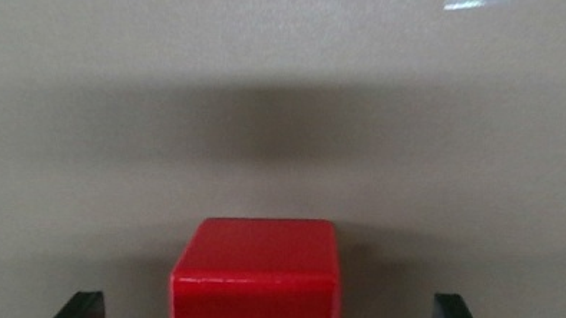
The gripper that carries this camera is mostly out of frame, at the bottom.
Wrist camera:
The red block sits 0.013 meters from the gripper's fingertips.
